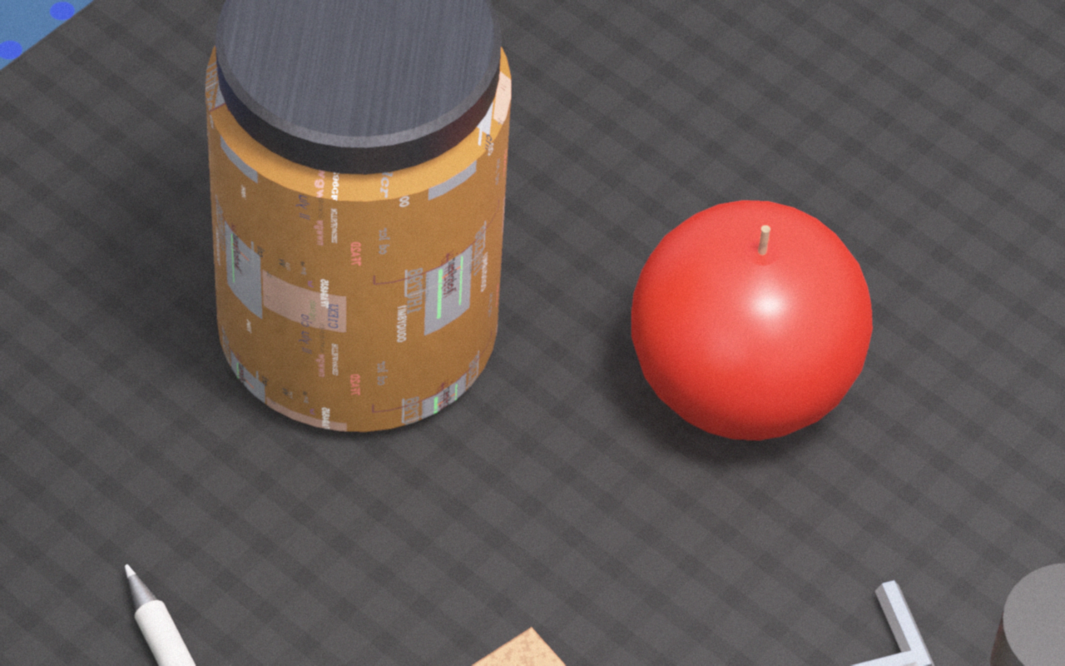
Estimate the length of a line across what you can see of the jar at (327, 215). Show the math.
Actual span ~ 8.1 cm
Edges: (212, 215), (503, 215)
Apparent span = 503 - 212 = 291 px
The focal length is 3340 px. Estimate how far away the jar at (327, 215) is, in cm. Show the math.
Depth = focal length * actual span / apparent span = 3340 * 8.1 / 291 = 93.0 cm
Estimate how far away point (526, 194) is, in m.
1.03
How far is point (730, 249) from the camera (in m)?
0.94
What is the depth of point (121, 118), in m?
1.04
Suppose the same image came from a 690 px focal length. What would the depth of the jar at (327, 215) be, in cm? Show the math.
Depth = focal length * actual span / apparent span = 690 * 8.1 / 291 = 19.2 cm
